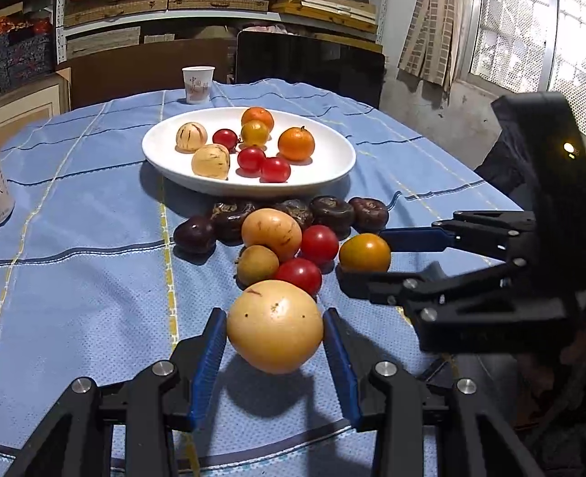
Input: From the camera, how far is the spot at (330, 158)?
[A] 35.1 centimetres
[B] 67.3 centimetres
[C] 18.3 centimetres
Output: A
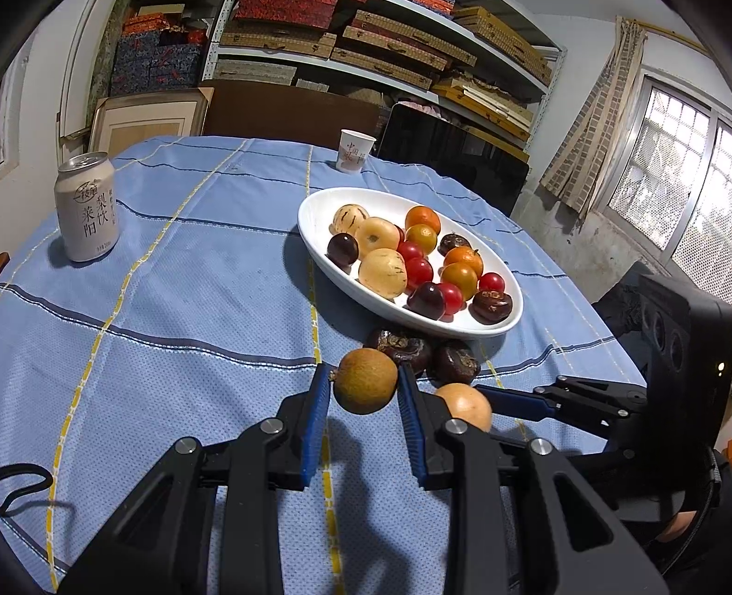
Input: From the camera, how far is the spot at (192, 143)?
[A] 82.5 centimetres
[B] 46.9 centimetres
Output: B
